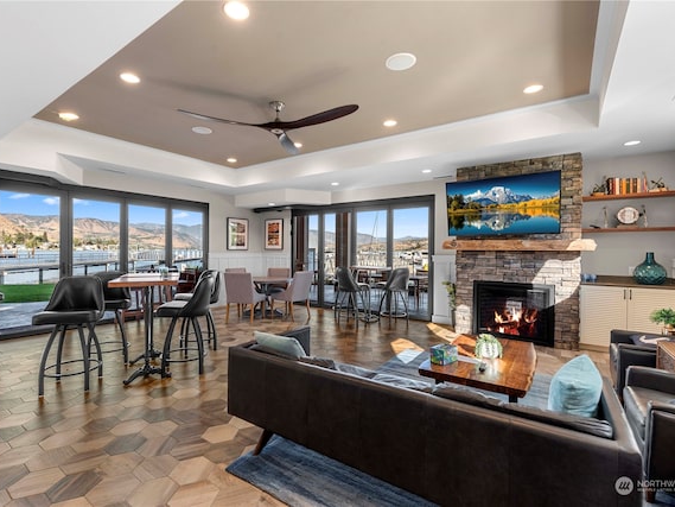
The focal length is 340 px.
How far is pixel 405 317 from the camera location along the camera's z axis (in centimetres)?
638

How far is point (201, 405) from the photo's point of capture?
8.97 ft

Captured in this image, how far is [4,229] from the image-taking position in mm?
4600

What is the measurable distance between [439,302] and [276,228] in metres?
4.19

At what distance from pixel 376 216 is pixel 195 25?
497 centimetres

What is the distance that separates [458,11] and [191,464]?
3236mm

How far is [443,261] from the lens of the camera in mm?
6002

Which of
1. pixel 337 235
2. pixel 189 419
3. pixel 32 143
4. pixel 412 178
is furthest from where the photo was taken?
pixel 337 235

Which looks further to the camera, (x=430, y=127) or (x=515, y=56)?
(x=430, y=127)

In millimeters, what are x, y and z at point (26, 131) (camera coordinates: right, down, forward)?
(-3798, -1491, 4026)

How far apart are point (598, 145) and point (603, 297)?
185cm

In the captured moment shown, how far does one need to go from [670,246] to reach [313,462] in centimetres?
511

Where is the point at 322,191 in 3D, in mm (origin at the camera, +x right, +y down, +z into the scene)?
(-338, -1302, 7227)

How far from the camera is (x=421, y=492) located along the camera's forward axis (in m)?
1.49

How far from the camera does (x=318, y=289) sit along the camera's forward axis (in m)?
7.68

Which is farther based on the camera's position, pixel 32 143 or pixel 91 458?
pixel 32 143

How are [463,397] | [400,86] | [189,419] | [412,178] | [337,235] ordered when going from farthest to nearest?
[337,235], [412,178], [400,86], [189,419], [463,397]

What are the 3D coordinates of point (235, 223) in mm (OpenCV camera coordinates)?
(-2365, -683, 7807)

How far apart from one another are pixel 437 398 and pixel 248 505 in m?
1.10

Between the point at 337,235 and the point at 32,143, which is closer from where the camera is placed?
the point at 32,143

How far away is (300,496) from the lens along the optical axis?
5.77 feet

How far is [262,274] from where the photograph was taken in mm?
8577

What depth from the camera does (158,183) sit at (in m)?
6.17
